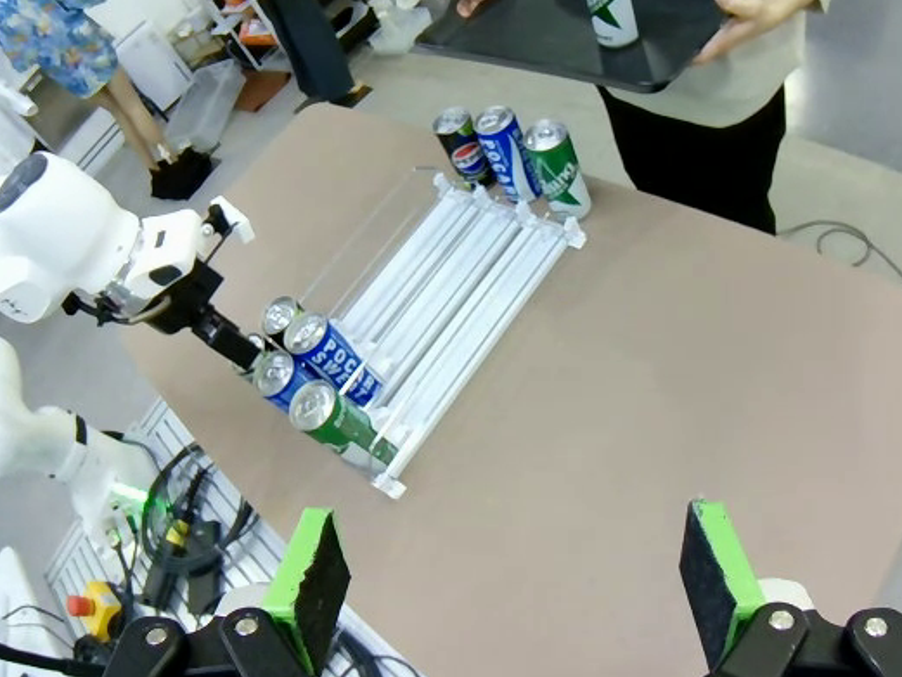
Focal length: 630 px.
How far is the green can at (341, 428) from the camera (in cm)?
61.7
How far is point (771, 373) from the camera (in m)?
0.599
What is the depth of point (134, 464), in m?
0.933
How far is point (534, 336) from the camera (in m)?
0.705
